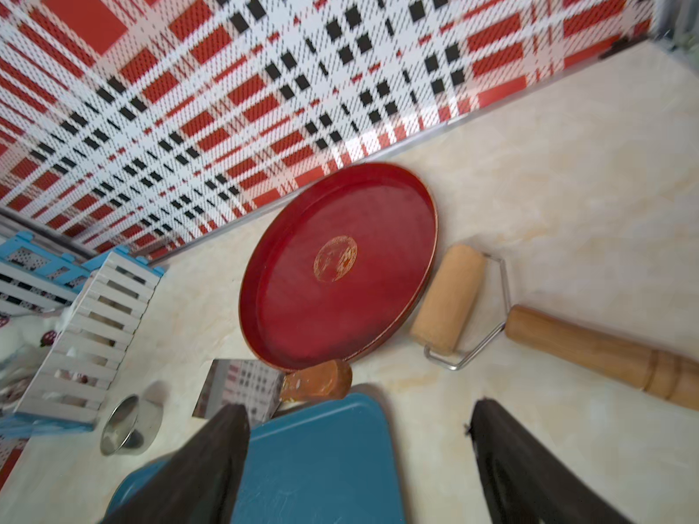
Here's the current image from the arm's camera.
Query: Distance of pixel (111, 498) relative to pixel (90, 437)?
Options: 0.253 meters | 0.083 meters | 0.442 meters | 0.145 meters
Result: 0.145 meters
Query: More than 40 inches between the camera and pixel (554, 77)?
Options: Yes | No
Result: No
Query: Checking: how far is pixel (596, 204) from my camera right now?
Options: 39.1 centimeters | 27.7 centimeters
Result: 27.7 centimeters
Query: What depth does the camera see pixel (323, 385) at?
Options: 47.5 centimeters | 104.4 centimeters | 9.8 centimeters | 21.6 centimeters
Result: 21.6 centimeters
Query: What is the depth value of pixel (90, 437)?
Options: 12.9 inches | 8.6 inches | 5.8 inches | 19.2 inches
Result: 19.2 inches
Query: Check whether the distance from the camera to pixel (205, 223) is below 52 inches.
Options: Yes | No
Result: Yes
